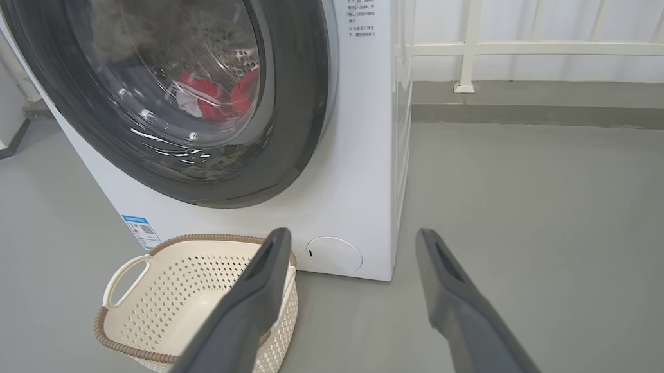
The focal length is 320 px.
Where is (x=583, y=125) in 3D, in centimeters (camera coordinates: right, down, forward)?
(81.6, -19.8, 97.7)

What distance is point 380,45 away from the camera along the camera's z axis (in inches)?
13.13

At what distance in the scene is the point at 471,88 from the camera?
1091 mm

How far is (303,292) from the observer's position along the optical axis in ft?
1.95

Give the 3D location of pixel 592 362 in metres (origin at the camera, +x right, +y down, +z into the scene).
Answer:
(0.379, 0.257, 0.432)

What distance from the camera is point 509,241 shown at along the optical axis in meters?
0.64

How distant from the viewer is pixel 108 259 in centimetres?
73.7

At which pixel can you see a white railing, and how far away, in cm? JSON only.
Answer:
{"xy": [574, 49], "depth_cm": 95.9}

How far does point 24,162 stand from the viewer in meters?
1.25

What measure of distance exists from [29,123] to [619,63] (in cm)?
247.6

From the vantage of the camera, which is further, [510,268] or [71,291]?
[71,291]

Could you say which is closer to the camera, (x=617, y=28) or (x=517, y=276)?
(x=517, y=276)

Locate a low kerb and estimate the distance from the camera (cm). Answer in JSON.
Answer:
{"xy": [574, 113], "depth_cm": 96.6}

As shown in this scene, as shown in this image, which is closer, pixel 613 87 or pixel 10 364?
pixel 10 364

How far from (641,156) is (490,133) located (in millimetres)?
398

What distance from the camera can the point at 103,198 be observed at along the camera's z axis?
95.8 cm

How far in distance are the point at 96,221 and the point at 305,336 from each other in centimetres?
70.4

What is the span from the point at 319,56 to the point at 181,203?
0.41 meters

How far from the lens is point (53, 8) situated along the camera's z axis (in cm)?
40.4
